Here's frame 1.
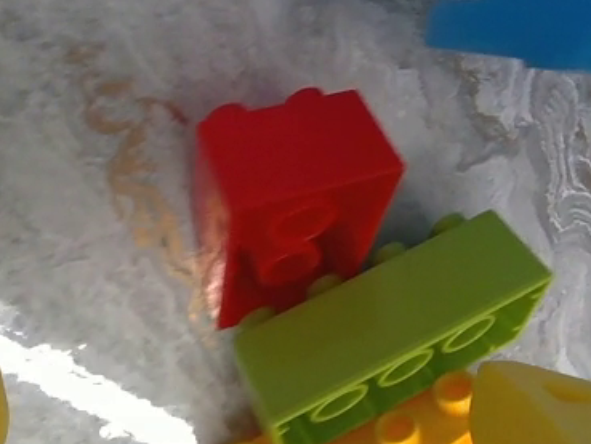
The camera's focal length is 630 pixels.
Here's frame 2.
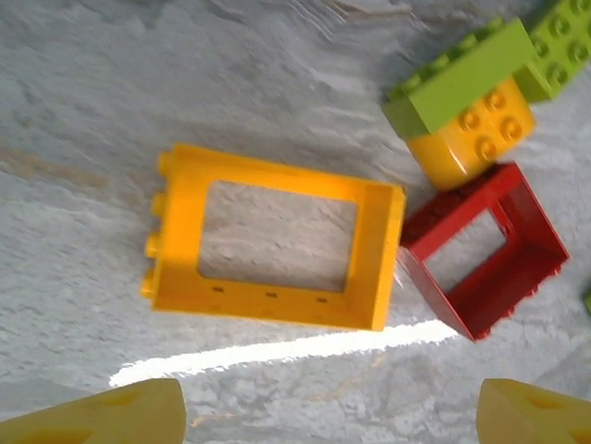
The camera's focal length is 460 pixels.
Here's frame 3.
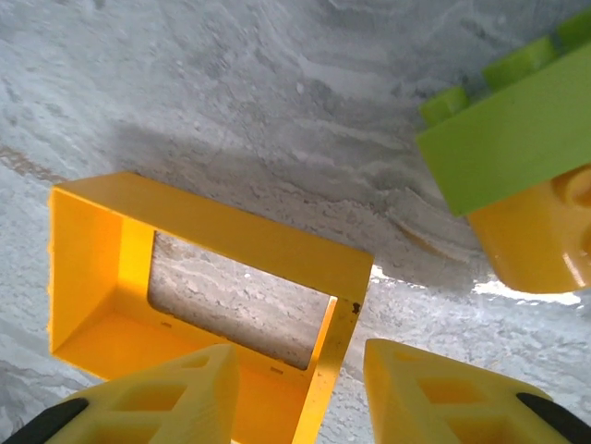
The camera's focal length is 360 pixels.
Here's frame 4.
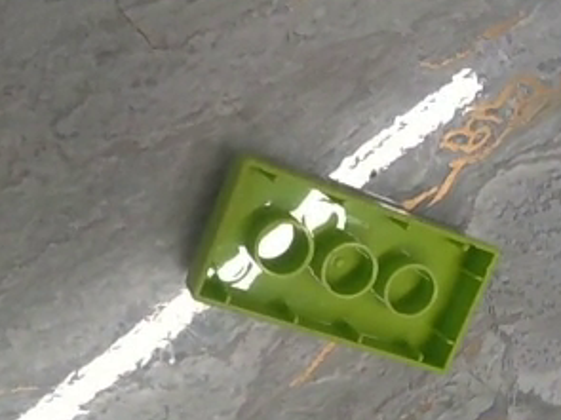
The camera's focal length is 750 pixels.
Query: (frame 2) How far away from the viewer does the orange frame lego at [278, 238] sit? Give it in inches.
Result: 8.5 in.
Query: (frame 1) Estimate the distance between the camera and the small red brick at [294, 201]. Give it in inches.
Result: 4.2 in.
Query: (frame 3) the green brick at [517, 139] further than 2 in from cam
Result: Yes.
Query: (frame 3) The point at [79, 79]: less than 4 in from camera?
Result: No.
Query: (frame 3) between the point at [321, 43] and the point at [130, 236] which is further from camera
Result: The point at [130, 236].
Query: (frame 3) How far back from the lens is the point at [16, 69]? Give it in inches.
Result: 5.3 in.
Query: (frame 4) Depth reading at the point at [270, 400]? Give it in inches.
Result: 7.1 in.
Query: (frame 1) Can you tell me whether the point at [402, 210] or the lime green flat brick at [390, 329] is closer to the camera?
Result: The lime green flat brick at [390, 329].
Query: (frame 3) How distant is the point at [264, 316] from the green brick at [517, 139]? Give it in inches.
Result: 4.0 in.
